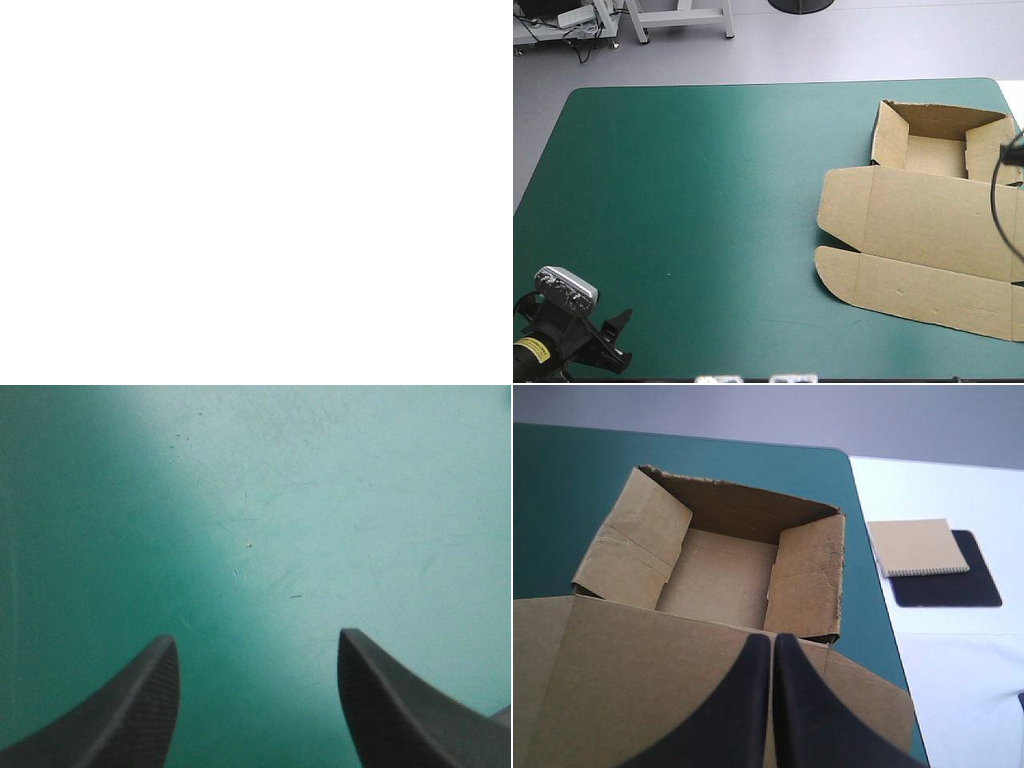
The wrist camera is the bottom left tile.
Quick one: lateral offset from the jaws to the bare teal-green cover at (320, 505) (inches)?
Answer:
right: 2.2 inches
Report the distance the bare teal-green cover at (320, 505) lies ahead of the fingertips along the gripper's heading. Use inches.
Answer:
around 8.5 inches
